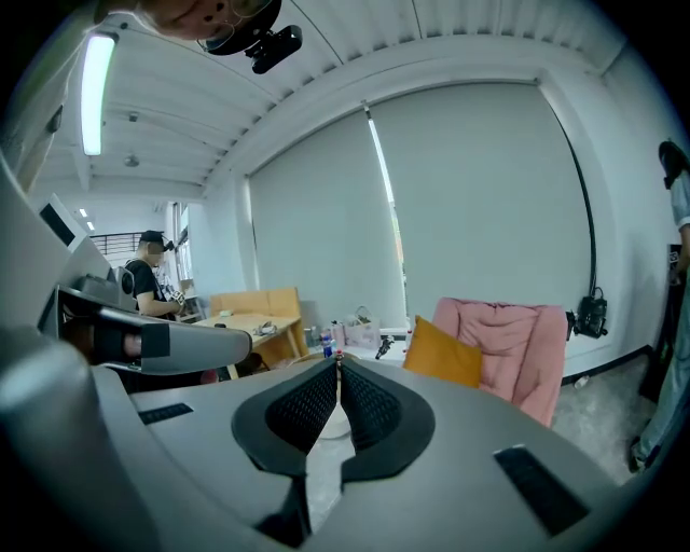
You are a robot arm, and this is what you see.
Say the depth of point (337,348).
1.40 metres from the camera.
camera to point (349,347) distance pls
Its depth is about 1.40 metres.
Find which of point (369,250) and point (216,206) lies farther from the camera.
Point (216,206) is deeper.
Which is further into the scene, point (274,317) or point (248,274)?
Point (248,274), I'd say.
